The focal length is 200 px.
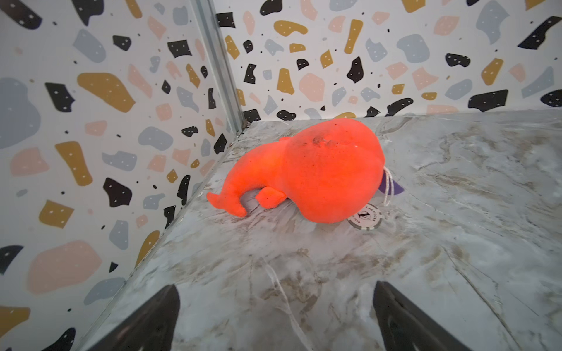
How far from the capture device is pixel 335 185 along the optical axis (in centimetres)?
19.7

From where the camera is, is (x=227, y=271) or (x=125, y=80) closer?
(x=227, y=271)

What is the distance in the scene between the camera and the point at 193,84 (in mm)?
394

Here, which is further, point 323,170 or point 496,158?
point 496,158

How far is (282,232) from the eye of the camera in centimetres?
24.3

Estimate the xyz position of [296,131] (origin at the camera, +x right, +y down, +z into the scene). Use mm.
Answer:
(40, -105, 421)

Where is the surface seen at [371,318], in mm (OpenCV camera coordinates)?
(79, 105, 166)

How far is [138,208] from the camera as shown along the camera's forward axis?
30.4cm

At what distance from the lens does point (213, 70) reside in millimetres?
443

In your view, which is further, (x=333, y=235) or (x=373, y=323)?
(x=333, y=235)

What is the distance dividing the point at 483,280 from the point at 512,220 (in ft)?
0.279

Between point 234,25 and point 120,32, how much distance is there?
0.708 feet

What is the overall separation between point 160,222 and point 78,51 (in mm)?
236

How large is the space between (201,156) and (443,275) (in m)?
0.420

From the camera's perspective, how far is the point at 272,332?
0.172 metres

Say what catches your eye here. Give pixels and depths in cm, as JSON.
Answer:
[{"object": "orange plush toy", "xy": [303, 170], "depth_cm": 20.7}, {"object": "poker chip", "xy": [364, 217], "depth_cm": 23.5}]

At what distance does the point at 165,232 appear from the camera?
0.344m

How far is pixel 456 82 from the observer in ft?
1.228
